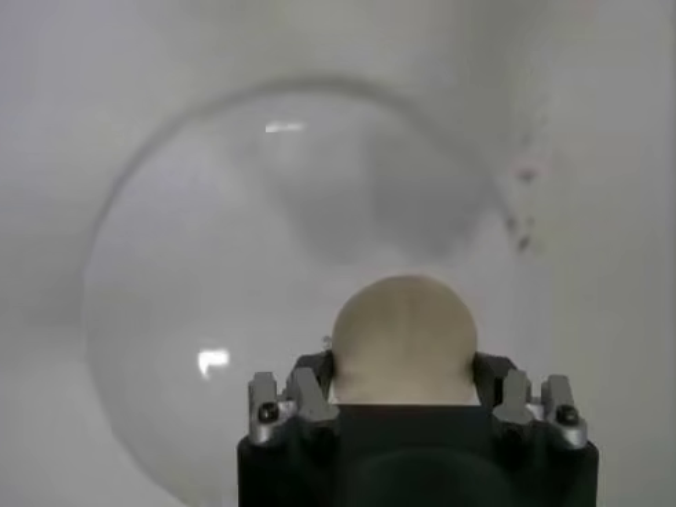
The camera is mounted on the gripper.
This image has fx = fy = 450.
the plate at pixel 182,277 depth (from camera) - 34cm
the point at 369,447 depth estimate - 14cm
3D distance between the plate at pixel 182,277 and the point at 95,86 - 15cm
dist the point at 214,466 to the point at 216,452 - 1cm
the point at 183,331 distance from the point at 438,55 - 29cm
